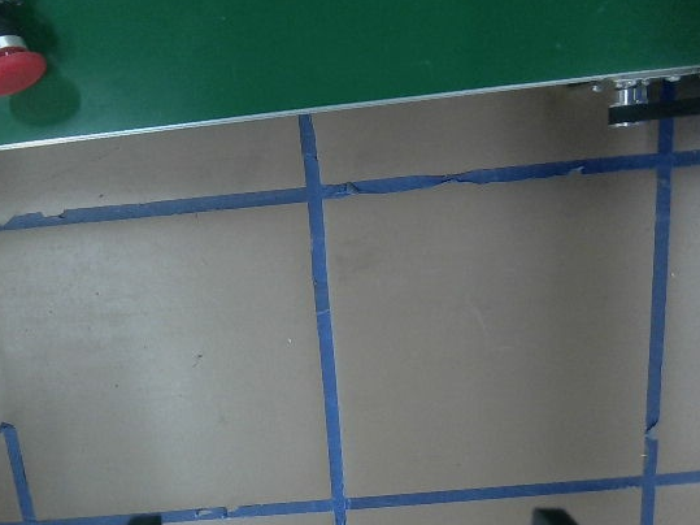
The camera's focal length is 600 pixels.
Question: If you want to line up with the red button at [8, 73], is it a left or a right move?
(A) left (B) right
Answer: (A)

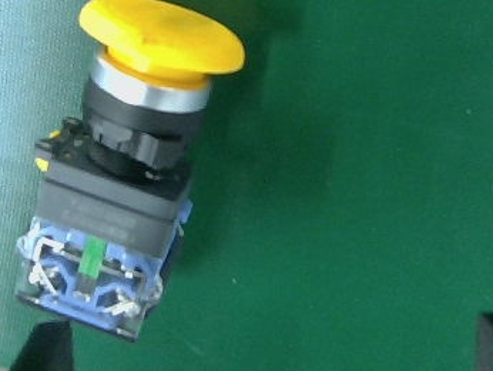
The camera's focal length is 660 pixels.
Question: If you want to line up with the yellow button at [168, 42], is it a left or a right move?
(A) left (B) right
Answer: (A)

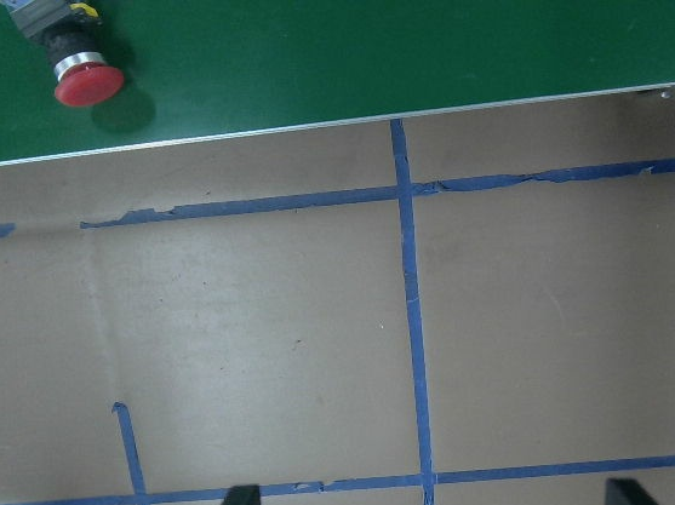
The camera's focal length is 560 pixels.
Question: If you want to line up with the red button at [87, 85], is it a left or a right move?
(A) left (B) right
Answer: (A)

